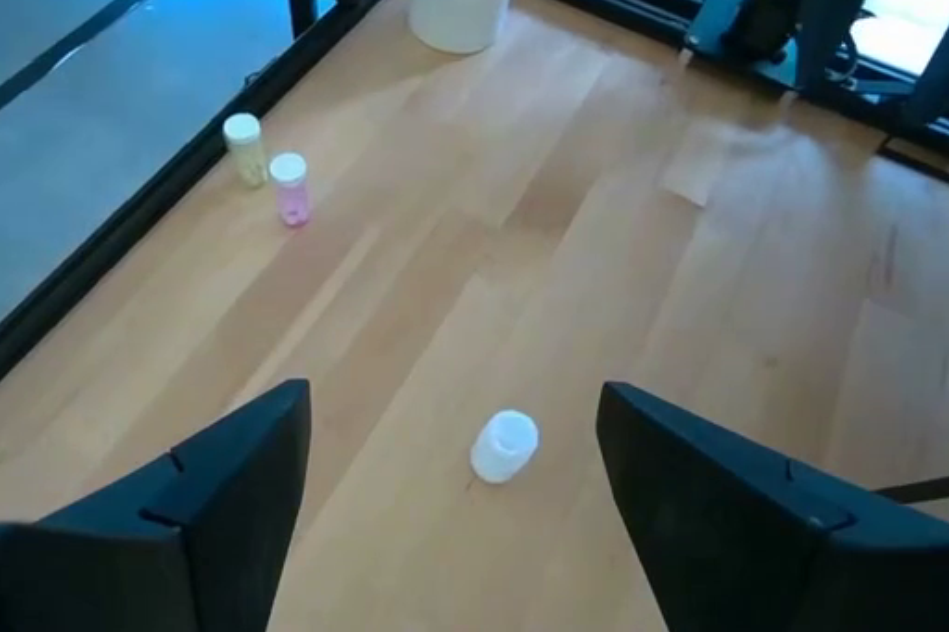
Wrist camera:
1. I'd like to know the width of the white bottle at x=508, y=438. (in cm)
3.4 cm or so.
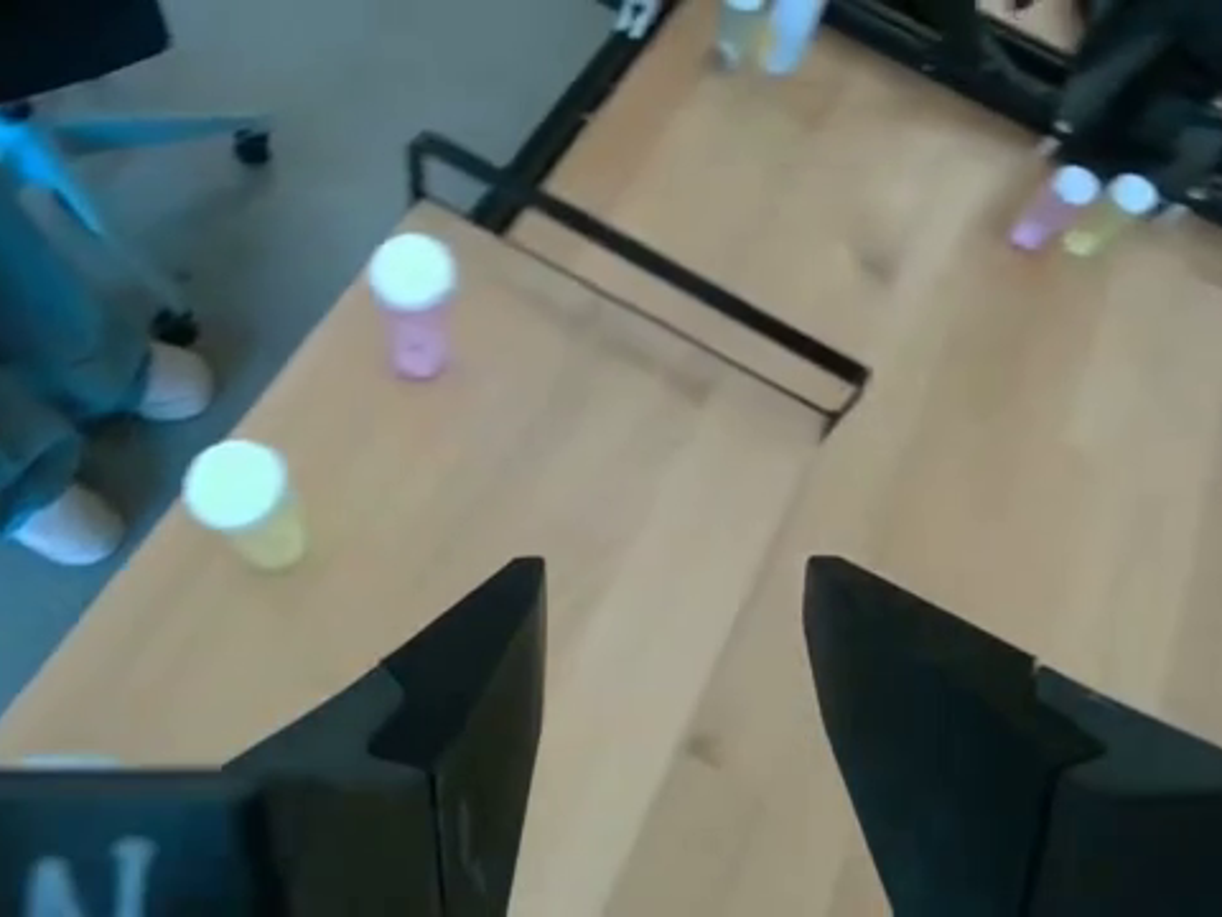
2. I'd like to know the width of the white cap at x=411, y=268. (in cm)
2.7 cm or so.
